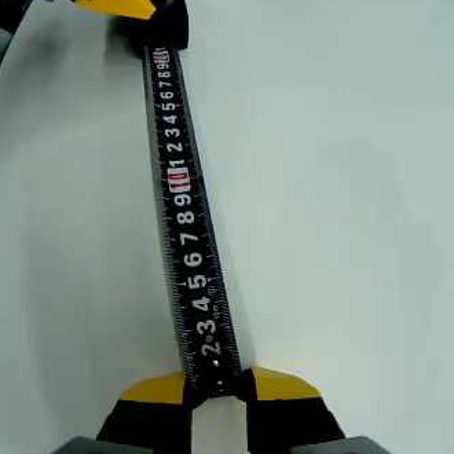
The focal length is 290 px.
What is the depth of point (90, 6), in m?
0.117
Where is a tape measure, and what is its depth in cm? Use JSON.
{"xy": [197, 292], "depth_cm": 12.1}
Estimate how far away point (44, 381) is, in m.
0.125
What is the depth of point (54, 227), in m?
0.147
